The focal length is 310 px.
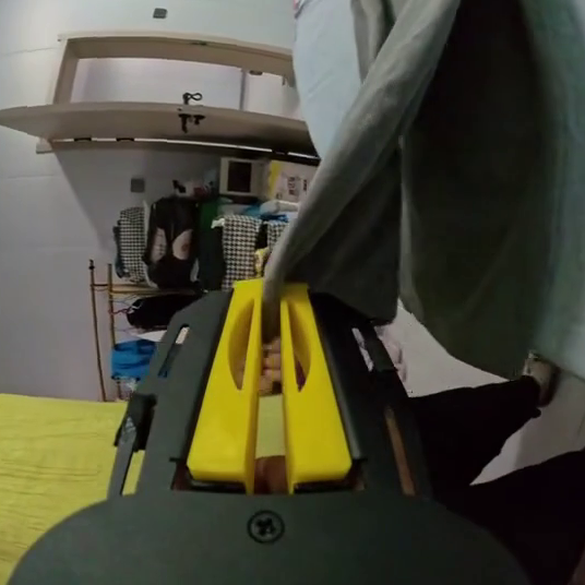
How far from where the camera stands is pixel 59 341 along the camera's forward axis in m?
2.610

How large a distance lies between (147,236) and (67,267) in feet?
3.427

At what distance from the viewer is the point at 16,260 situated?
236.7 cm

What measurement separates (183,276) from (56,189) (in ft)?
5.719

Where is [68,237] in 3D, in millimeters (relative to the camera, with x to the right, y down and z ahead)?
(-2249, -568, 2532)

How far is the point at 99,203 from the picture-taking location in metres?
2.586

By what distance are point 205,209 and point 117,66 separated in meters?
2.287

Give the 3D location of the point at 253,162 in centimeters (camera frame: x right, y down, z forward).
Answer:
(-32.8, -113.6, 250.4)

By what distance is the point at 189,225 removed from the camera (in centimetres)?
243.7

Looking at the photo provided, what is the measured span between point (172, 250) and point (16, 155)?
7.319ft

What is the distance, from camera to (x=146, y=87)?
272.9 centimetres

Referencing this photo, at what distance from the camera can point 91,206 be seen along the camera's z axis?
2.565 metres

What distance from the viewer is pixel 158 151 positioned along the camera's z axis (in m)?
2.663

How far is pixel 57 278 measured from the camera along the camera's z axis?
2543 millimetres

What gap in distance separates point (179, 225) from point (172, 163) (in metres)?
0.805

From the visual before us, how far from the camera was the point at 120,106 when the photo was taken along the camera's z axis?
1.864m

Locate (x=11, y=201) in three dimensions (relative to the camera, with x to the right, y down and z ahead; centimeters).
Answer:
(-293.5, -98.3, 227.0)

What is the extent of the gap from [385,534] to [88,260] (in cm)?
330.9
